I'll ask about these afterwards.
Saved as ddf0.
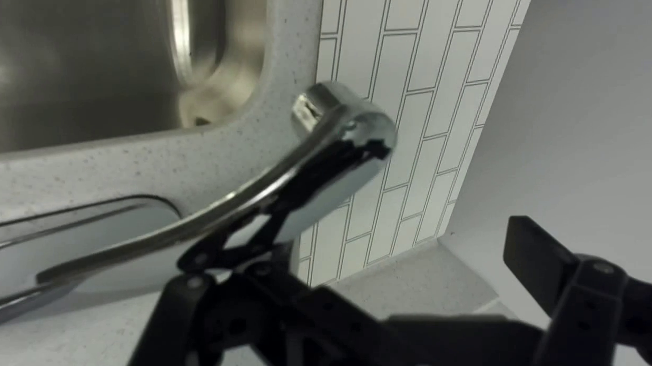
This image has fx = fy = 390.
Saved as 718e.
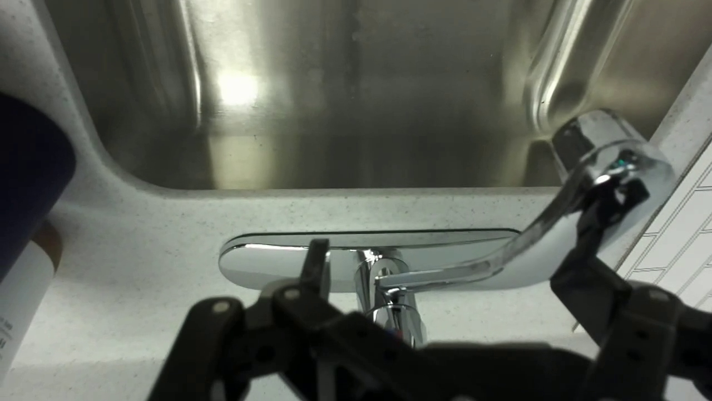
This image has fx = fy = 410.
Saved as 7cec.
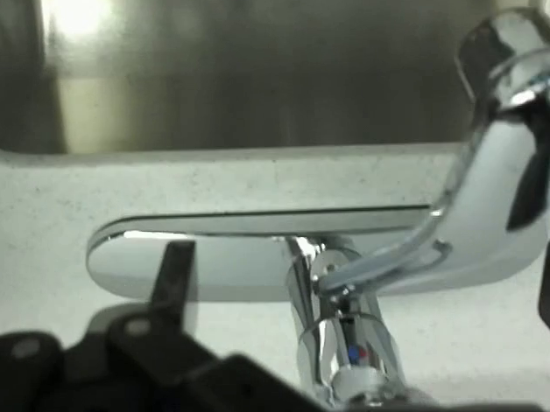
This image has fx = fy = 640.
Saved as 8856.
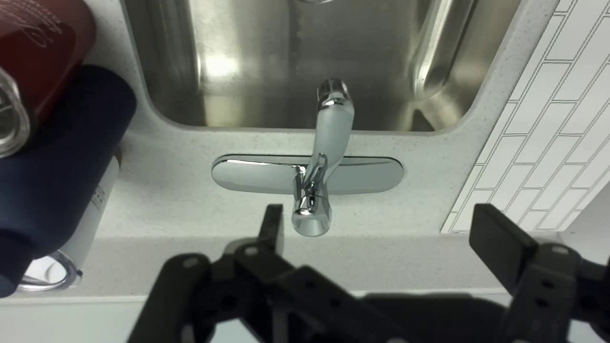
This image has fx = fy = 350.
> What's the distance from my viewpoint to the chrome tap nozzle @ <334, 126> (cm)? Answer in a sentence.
That's 24.3 centimeters.
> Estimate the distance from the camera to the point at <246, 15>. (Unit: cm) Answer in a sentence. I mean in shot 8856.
It's about 47.1 centimeters away.
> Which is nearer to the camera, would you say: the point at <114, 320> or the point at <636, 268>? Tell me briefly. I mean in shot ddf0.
The point at <114, 320>, I think.
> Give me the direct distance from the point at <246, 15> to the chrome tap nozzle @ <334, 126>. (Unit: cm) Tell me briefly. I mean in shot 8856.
Roughly 30.7 centimeters.
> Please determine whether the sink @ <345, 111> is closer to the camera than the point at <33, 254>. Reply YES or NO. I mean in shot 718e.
NO
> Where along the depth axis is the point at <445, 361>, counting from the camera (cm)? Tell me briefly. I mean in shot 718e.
Maybe 8.9 centimeters.
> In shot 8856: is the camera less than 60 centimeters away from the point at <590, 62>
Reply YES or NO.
YES
